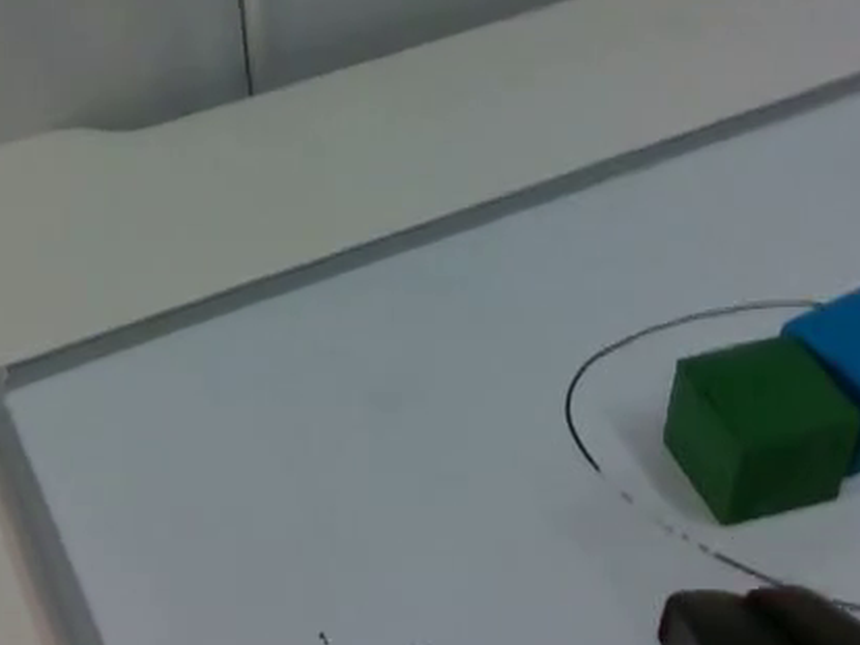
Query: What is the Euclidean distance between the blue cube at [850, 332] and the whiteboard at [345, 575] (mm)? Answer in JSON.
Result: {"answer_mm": 217}
